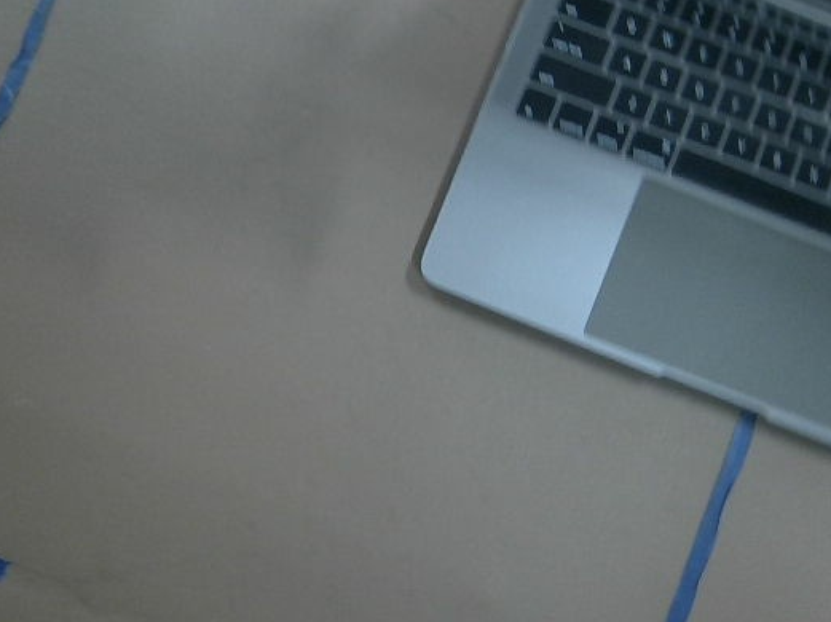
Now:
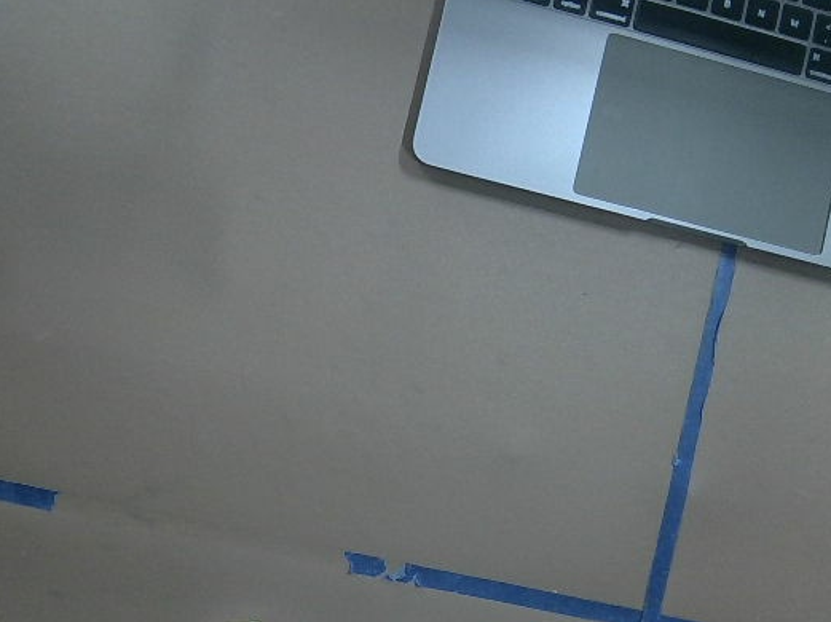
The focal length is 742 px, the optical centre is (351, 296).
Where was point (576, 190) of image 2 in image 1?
[587, 332]
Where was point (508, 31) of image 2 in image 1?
[537, 158]
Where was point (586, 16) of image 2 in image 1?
[622, 156]
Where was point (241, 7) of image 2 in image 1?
[270, 101]
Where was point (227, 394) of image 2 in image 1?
[193, 491]
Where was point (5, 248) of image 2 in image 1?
[0, 309]
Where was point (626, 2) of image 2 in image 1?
[666, 146]
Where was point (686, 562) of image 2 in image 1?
out of view
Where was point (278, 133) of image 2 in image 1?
[287, 231]
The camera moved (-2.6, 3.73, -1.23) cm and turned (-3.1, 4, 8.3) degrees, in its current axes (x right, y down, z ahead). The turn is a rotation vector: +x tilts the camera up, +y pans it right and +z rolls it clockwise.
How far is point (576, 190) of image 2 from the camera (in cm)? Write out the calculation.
Match in image 1: (587, 332)
Lens distortion: small
Corrected for the turn = (587, 332) rotated by (3.1, -4, -8.3) degrees = (531, 262)
Disparity in y = 262 - 190 = 72 px
Pixels from centre = 262 - 296 = -34 px
Depth = (focal length × move down - pixels from centre × move ahead) / disparity = (742 × 3.73 - (-34) × (-1.23)) / 72 = (2767.66 - 41.82) / 72 = 2725.84 / 72 = 37.9 cm
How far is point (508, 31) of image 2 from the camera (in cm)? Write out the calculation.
Match in image 1: (537, 158)
Lens distortion: small
Corrected for the turn = (537, 158) rotated by (3.1, -4, -8.3) degrees = (460, 97)
Disparity in y = 97 - 31 = 66 px
Pixels from centre = 97 - 296 = -199 px
Depth = (focal length × move down - pixels from centre × move ahead) / disparity = (742 × 3.73 - (-199) × (-1.23)) / 66 = (2767.66 - 244.77) / 66 = 2522.89 / 66 = 38.2 cm
